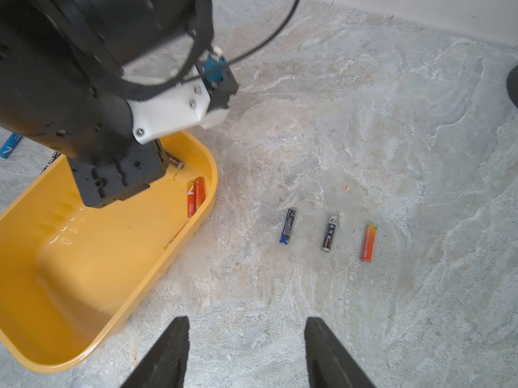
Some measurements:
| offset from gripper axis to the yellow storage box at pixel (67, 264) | 23 centimetres to the left, then 11 centimetres down |
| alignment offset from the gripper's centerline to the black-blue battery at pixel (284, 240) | 4 centimetres to the right, then 8 centimetres down |
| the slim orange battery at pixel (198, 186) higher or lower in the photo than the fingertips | higher |
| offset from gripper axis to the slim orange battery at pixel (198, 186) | 7 centimetres to the left, then 4 centimetres down |
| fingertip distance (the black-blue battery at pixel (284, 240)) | 19 centimetres |
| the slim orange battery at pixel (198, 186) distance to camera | 30 centimetres |
